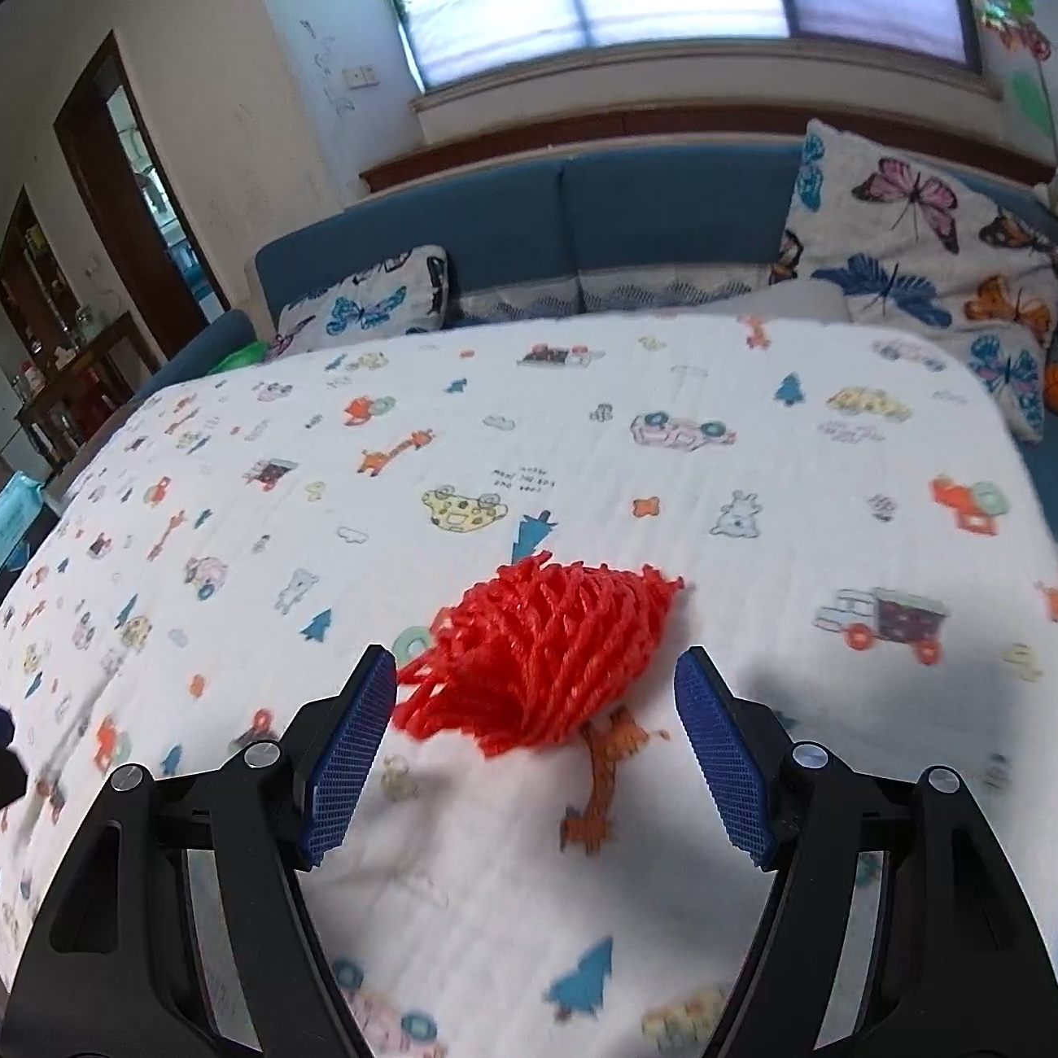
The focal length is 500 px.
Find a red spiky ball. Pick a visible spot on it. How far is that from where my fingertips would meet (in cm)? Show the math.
Where the fingertips would meet: at (539, 663), depth ≈ 12.9 cm
Red spiky ball: at (541, 644), depth ≈ 13.1 cm
Ahead = object depth - fingertip depth = 13.1 - 12.9 = 0.2 cm
Right of the fingertips ≈ 0.1 cm
Down from the fingertips ≈ -0.5 cm
Distance = sqrt(ahead^2 + right^2 + down^2) = sqrt(0.2^2 + 0.1^2 + (-0.5)^2) = 0.5 cm
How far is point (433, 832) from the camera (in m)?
0.144
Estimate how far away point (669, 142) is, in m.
0.785
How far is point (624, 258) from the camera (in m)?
0.927
